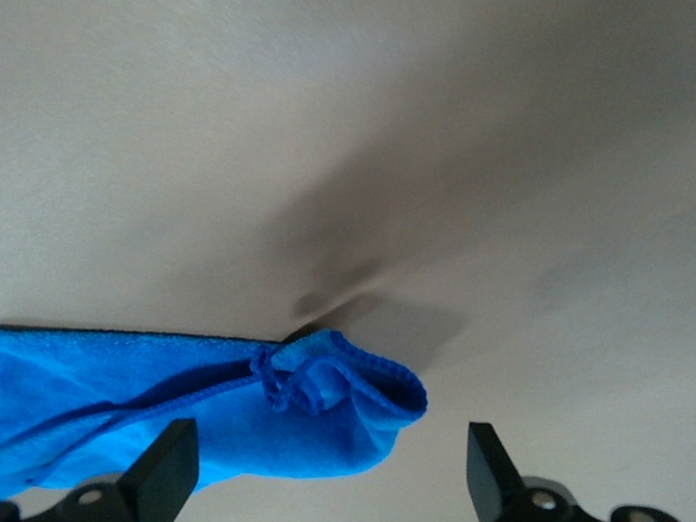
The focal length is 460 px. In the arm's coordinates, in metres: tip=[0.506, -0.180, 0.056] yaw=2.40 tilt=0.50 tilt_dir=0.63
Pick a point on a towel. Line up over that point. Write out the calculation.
Towel: at (310, 407)
Spot straight below the gripper: (345, 376)
Gap right in the picture: about -0.017 m
Gap up in the picture: about -0.023 m
Picture right, in the arm's axes = (cos(yaw), sin(yaw)) = (cos(2.40), sin(2.40)) = (-0.737, 0.675)
Picture up, in the arm's axes = (-sin(yaw), cos(yaw)) = (-0.675, -0.737)
Move = gap right * picture right + gap up * picture up = -0.017 * (-0.737, 0.675) + (-0.023) * (-0.675, -0.737) = (0.028, 0.005) m
Goal = tip + move = (0.506, -0.180) + (0.028, 0.005) = (0.534, -0.175) m
Distance to move = sqrt(0.028^2 + 0.005^2) = 0.028 m
Lined up before the move (within 0.02 m)? 0.028 >= 0.02, so no
